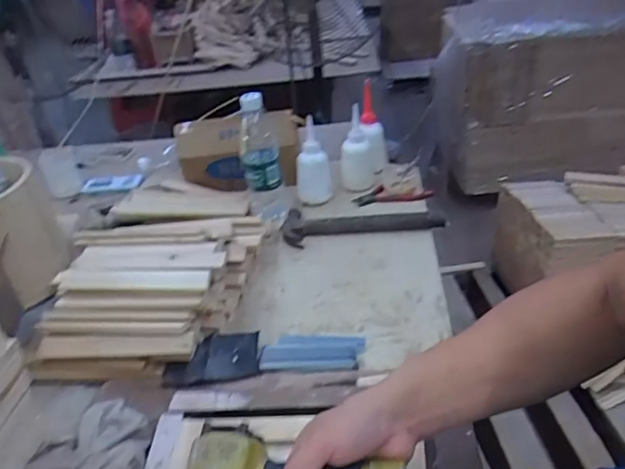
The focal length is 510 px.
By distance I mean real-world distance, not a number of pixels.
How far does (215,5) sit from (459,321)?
60.31 inches

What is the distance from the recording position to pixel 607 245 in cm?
125.1

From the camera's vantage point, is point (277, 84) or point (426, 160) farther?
point (426, 160)

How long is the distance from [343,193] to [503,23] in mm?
1216

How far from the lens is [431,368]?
45.1cm

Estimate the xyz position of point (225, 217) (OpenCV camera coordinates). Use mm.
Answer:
(-148, -28, 858)

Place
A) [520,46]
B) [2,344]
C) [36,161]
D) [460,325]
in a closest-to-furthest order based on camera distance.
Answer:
[2,344]
[36,161]
[460,325]
[520,46]

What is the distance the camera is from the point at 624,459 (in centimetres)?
110.0

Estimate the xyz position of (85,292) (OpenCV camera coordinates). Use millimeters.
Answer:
(-299, 76, 668)

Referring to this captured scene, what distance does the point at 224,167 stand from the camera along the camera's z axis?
0.992m

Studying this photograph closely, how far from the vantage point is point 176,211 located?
2.890 ft

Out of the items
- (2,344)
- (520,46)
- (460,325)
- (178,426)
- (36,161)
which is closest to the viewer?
(2,344)

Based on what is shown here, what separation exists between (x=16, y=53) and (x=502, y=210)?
4.446 ft

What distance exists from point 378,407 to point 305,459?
0.074m

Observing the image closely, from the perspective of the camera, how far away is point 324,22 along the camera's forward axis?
2289 mm

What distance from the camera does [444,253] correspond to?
2048mm

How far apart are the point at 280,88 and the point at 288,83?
46mm

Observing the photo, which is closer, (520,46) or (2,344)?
(2,344)

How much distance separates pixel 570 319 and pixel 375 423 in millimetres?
195

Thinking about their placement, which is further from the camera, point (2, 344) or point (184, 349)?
point (184, 349)

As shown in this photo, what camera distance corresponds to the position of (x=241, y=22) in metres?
1.942

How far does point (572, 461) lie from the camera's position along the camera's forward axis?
1.102 m

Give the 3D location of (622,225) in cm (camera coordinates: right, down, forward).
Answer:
(78.2, -2.2, 128.0)
